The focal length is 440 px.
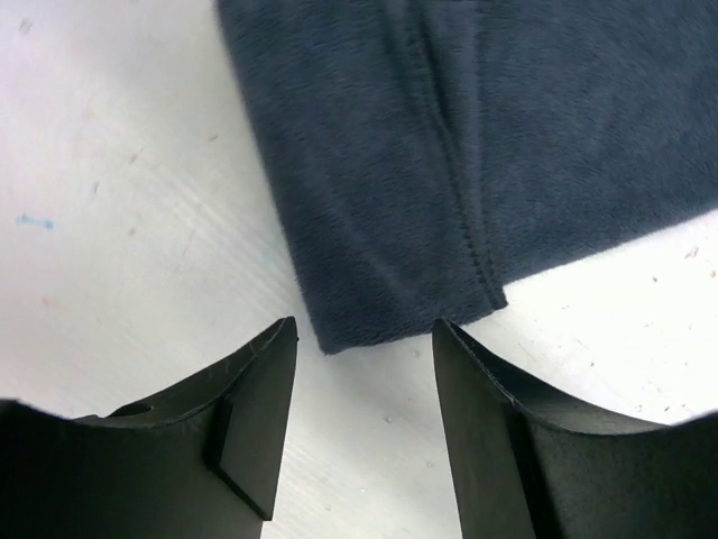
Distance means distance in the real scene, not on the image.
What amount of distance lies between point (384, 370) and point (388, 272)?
4.7cm

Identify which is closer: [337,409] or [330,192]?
[330,192]

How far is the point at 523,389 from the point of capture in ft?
0.28

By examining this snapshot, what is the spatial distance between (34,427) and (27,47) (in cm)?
21.0

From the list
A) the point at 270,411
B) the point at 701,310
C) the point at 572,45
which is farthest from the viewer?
the point at 701,310

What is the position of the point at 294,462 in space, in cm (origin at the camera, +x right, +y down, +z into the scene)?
(-3.6, 9.1, 21.7)

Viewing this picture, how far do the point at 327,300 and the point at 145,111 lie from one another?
111mm

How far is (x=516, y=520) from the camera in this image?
2.83 inches

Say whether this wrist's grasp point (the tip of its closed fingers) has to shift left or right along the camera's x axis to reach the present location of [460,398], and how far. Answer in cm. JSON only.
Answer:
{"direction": "right", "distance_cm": 2.4}

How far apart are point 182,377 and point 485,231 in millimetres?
155

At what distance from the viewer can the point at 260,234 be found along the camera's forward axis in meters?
0.20

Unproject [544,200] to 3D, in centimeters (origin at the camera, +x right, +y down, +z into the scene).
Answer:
(7.7, -3.3, 19.1)

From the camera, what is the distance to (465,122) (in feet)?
0.60

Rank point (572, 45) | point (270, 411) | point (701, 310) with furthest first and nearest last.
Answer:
point (701, 310), point (572, 45), point (270, 411)

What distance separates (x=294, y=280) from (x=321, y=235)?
24 mm

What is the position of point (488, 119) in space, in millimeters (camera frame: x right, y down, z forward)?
(51, -66, 185)

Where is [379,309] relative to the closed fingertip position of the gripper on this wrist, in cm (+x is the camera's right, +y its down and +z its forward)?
(0.7, -0.3, 4.8)

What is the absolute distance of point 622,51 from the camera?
0.18 m

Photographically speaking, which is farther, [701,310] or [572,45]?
[701,310]

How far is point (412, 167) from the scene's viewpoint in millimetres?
189

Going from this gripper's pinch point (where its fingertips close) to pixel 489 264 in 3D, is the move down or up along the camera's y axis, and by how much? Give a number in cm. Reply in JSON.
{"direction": "up", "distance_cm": 2.3}

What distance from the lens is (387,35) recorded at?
0.588 feet

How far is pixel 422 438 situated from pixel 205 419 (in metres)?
0.17

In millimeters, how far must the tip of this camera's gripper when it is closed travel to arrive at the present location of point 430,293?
58

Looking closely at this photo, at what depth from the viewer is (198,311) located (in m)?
0.20

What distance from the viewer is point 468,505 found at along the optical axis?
0.10 m

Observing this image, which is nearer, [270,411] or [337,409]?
[270,411]
